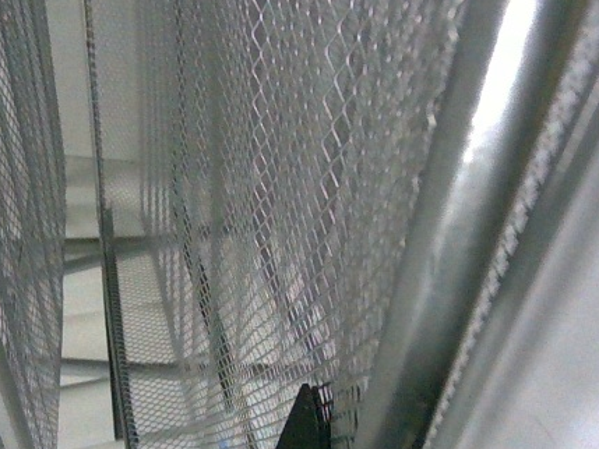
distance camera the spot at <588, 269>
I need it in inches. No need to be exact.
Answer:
about 6 inches
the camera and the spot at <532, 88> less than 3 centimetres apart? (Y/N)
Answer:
N
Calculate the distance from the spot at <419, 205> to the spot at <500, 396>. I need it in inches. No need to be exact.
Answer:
about 6 inches
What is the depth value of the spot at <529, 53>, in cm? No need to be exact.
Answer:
about 7 centimetres
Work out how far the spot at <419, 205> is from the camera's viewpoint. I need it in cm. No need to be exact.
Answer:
about 8 centimetres
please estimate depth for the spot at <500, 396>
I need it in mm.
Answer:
about 194 millimetres
